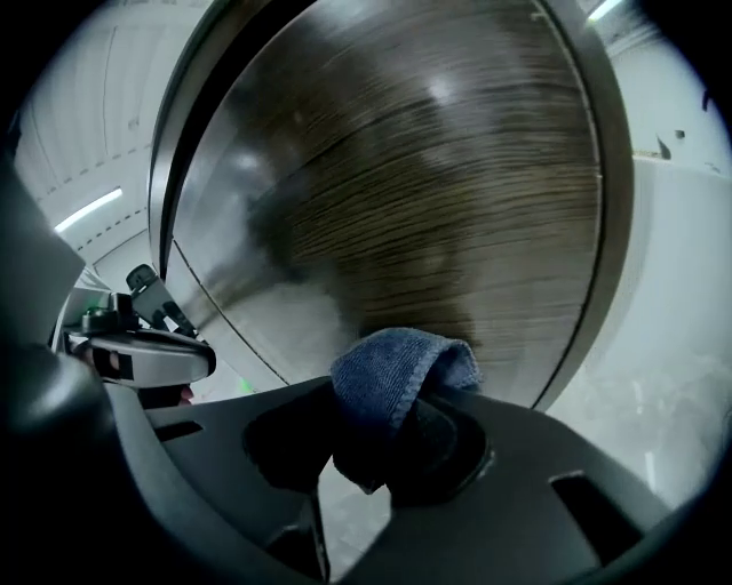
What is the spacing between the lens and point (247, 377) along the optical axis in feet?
1.321

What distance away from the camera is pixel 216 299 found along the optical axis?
187 mm

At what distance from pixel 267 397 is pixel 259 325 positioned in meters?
0.133

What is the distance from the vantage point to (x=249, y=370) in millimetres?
329

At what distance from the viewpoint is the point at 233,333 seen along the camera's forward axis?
0.732 ft

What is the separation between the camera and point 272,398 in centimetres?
6.3

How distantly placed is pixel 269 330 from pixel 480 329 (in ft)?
0.620

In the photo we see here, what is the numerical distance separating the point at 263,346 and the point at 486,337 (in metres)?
0.245

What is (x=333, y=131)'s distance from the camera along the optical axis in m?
0.055

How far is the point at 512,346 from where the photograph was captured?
0.082 m

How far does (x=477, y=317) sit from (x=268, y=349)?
234mm

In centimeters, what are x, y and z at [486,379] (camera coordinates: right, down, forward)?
(9.0, 6.7, 10.8)

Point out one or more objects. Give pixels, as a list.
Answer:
- cloth [396,373]
- dark wood-grain door [459,194]

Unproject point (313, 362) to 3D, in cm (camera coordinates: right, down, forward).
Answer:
(-5.8, 7.6, 17.2)

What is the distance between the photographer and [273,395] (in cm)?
6.5
